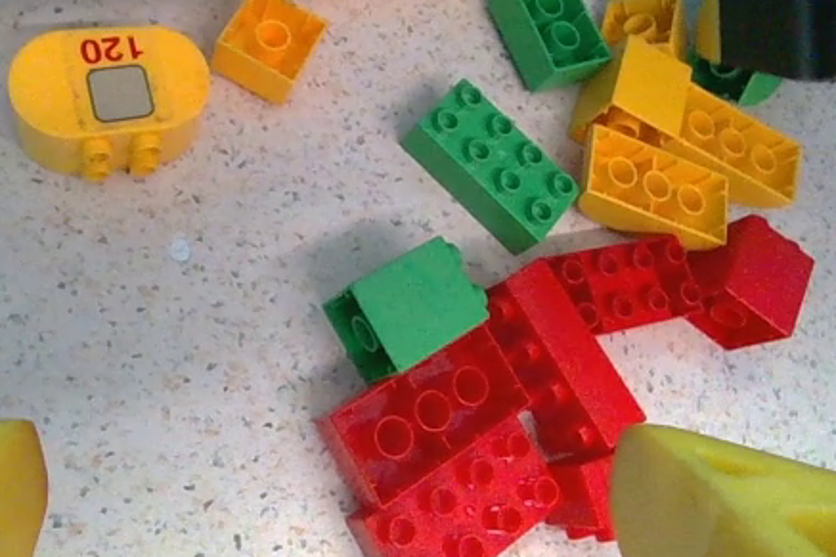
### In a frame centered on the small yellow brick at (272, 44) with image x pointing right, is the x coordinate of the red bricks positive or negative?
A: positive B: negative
A: positive

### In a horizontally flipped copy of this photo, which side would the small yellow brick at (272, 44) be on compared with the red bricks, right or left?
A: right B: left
A: right

